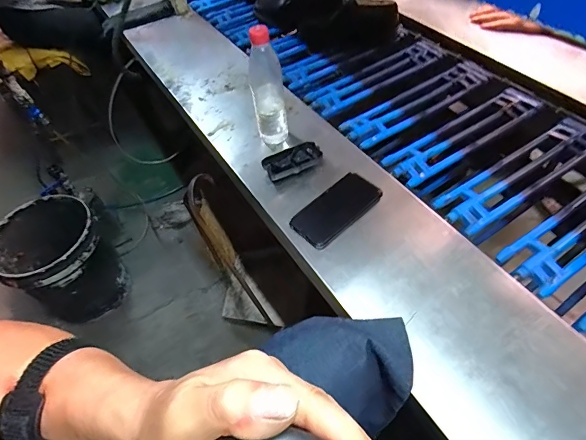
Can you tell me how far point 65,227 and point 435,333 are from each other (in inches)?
50.27

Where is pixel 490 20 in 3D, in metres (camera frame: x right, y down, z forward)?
(0.545, -0.551, 1.045)

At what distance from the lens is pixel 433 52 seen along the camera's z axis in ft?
3.397

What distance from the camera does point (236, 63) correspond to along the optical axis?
96.5cm

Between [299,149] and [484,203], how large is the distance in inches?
14.32

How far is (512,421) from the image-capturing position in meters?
0.452

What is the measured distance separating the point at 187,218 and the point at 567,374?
146.2 cm

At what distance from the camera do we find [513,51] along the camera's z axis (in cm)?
101.8

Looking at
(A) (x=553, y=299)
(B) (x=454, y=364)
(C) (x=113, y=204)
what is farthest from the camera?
(C) (x=113, y=204)

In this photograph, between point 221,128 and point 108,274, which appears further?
point 108,274

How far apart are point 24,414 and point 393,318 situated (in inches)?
16.71

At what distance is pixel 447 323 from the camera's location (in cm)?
52.8

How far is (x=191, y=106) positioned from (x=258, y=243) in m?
0.627

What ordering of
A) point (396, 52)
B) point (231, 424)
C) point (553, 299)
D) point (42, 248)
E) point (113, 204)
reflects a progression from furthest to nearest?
1. point (113, 204)
2. point (42, 248)
3. point (396, 52)
4. point (553, 299)
5. point (231, 424)

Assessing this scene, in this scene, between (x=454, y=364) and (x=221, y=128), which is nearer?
(x=454, y=364)

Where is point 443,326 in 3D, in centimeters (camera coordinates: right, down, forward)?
(20.9, 14.8, 52.5)

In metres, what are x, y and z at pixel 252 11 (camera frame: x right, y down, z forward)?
(-0.131, -0.683, 1.238)

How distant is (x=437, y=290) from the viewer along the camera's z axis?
0.563 metres

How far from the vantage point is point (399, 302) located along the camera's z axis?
1.816 ft

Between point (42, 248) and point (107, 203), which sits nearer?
point (42, 248)

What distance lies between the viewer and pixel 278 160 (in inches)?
28.80

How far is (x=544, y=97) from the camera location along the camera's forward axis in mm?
890

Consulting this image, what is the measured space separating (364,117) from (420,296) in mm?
482
